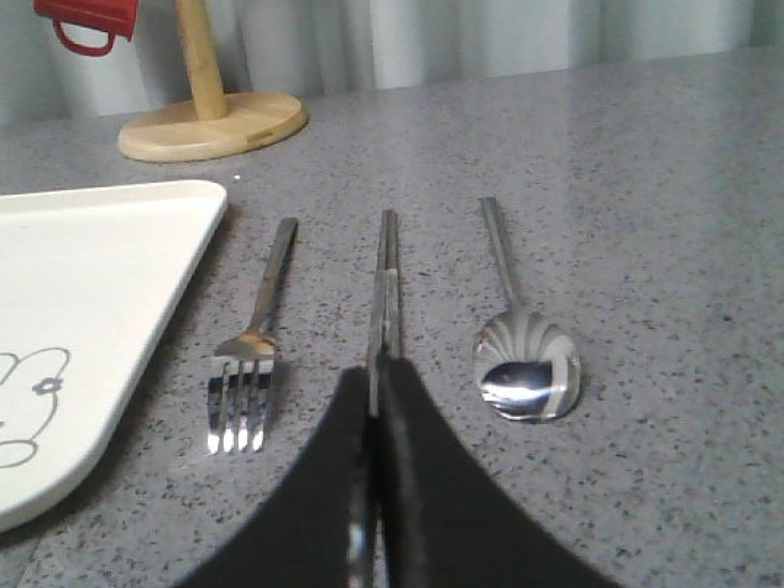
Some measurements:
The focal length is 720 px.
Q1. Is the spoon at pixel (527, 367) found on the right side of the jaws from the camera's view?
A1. yes

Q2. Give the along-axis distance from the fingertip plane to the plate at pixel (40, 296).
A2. 219 mm

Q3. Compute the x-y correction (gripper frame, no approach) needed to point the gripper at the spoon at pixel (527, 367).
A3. right 52 mm, then down 65 mm

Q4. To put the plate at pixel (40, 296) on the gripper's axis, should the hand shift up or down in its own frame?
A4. down

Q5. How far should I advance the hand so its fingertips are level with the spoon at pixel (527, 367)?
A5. 119 mm

